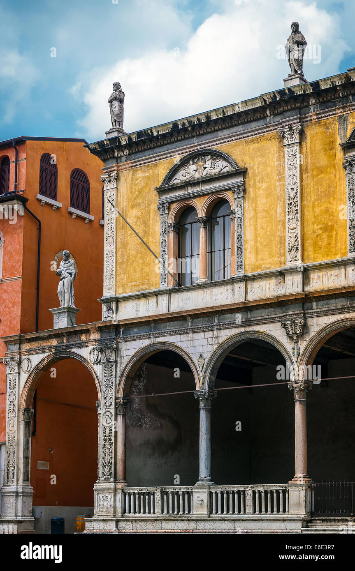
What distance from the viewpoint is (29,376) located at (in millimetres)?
26500

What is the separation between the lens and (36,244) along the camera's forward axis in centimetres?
2884

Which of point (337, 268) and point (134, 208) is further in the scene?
point (134, 208)

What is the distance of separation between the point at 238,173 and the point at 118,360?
6169mm

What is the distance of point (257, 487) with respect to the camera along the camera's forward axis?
843 inches

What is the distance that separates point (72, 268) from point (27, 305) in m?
2.45

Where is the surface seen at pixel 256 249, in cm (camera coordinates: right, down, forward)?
(207, -93, 2334)

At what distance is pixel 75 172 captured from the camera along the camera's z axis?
31375mm

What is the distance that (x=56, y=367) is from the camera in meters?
28.6

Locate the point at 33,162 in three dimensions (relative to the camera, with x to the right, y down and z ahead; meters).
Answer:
(-4.75, -4.06, 29.45)

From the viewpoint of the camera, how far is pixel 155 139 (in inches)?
1017

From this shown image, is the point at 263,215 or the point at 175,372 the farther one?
the point at 175,372

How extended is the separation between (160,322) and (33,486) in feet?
23.2

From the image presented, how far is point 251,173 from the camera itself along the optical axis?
78.3 ft

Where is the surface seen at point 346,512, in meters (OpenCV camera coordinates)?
(4.75, 6.36, 24.95)

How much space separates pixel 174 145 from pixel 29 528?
11895mm

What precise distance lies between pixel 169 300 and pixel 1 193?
27.5 feet

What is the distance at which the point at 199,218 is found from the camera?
80.2 ft

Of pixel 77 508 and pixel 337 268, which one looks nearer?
pixel 337 268

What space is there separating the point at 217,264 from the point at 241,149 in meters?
3.20

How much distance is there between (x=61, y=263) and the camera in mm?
26688
